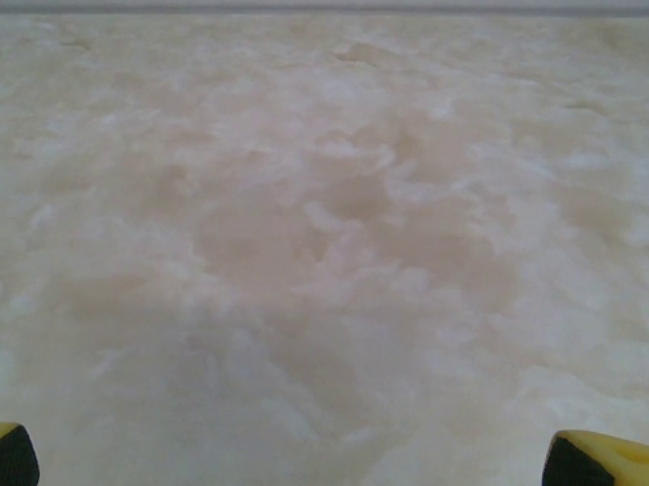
How far does the point at (193, 203) lie from the point of view of this shot? Give it in metres. Tell me briefly.
Depth: 0.292 m.

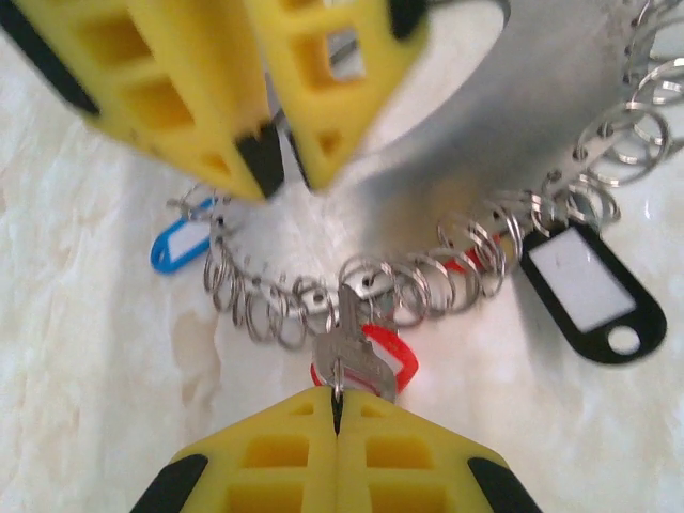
How far does the point at (524, 400) lie from the point of view of this shot? Give it in metres. Tell me briefly.
Depth: 0.124 m.

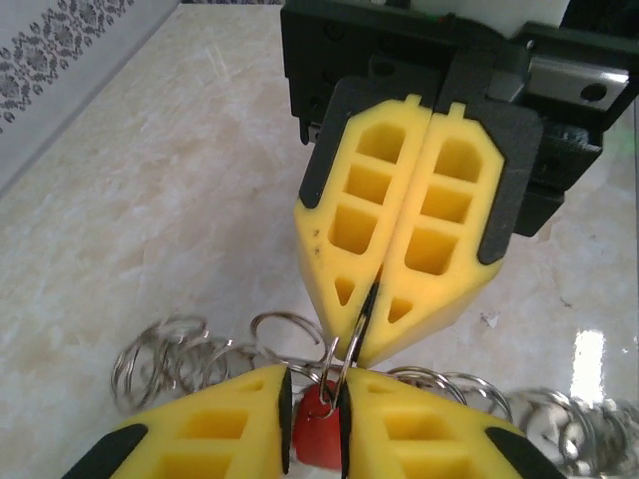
How far does the point at (116, 102) lie from the point of view of this shot? Give it in metres. Tell me briefly.
Depth: 0.583 m.

